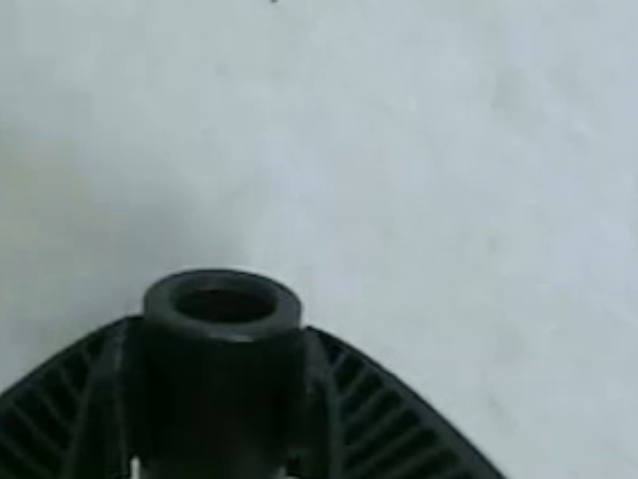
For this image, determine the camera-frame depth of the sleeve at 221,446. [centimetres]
11.9 centimeters
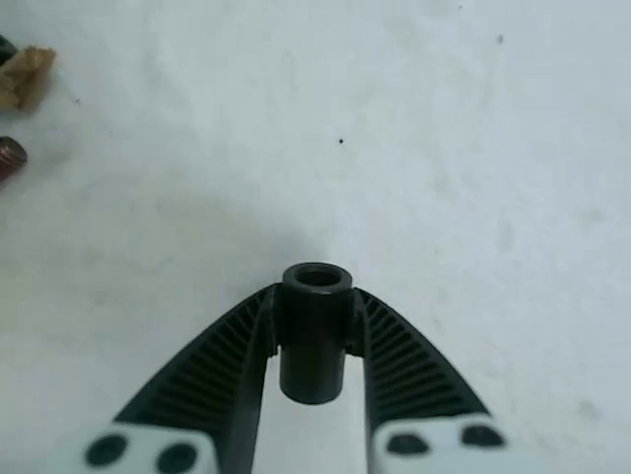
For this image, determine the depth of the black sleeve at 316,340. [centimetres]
11.9 centimeters
